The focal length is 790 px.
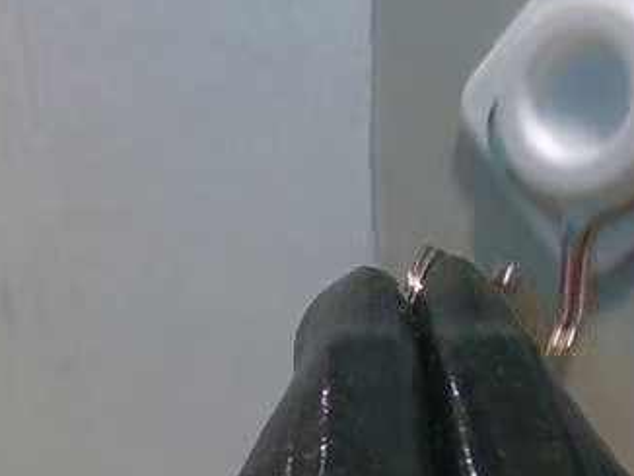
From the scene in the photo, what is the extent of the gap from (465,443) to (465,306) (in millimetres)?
22

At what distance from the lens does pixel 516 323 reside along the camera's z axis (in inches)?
3.23

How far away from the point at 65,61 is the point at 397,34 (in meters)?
0.178

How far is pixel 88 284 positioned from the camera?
0.308 m

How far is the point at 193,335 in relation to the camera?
0.254 metres

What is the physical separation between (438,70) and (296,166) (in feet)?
0.189

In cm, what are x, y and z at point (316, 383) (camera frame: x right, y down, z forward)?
(0.0, 1.3, 6.9)

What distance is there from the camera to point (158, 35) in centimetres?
24.7

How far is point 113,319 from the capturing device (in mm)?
295

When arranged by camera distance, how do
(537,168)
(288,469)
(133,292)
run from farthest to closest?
1. (133,292)
2. (537,168)
3. (288,469)

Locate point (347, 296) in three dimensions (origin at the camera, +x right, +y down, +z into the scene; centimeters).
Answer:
(0.3, 0.7, 8.8)

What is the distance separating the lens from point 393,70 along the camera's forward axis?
168 millimetres

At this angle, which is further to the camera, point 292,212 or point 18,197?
point 18,197

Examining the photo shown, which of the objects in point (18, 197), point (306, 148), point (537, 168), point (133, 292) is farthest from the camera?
point (18, 197)

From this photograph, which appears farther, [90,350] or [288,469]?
[90,350]

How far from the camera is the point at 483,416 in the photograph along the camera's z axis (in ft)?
0.216

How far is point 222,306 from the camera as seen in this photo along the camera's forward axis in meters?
0.239

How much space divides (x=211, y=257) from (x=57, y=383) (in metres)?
0.144

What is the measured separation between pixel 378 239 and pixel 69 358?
0.656ft

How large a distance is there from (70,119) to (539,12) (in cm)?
22.3

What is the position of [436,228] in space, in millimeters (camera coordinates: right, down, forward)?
(24, -2, 159)

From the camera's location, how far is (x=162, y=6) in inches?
9.54

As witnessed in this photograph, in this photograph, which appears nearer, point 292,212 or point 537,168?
point 537,168
